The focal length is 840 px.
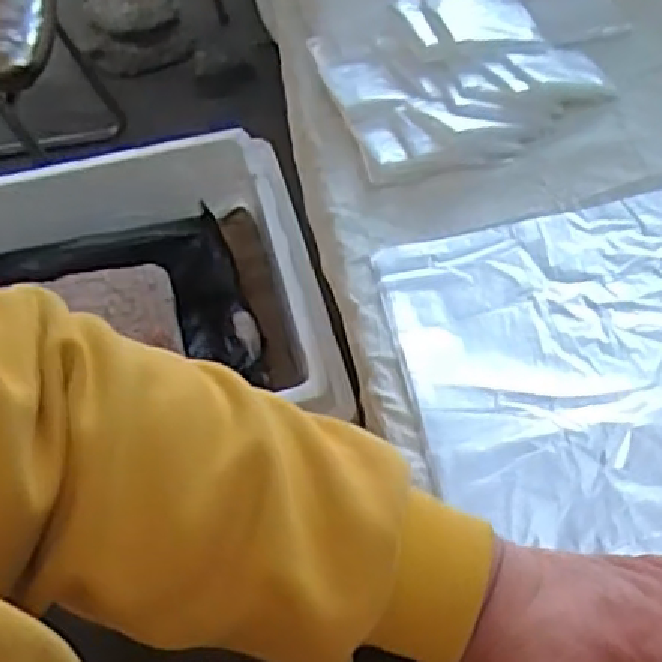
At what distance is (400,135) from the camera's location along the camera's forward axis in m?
0.61

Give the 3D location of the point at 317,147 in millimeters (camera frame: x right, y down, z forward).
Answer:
(-7, -138, 648)

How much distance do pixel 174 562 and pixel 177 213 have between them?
1.608 feet

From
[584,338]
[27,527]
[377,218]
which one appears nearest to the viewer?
[27,527]

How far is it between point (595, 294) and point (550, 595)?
0.23 meters

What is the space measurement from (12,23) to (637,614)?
1.08 m

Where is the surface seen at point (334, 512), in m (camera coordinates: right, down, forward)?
(0.002, 0.073, 0.338)

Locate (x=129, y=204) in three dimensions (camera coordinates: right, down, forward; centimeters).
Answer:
(-17.1, -11.0, 78.1)

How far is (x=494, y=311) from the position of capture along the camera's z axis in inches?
20.58

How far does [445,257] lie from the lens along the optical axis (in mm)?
554

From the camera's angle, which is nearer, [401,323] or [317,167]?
[401,323]

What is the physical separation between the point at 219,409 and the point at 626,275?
29.9 cm

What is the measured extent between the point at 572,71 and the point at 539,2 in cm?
15.2

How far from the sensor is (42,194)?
76.8cm

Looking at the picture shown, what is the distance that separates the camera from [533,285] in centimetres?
53.0

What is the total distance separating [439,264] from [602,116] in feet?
0.65

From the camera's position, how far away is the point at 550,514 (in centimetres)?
42.8

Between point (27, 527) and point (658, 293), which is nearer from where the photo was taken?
point (27, 527)

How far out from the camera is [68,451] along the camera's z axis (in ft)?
1.08

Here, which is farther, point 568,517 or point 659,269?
point 659,269

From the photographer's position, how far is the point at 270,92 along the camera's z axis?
1.53 metres

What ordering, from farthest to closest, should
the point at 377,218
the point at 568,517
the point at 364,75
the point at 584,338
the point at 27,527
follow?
the point at 364,75
the point at 377,218
the point at 584,338
the point at 568,517
the point at 27,527

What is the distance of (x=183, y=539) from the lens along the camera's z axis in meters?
0.33
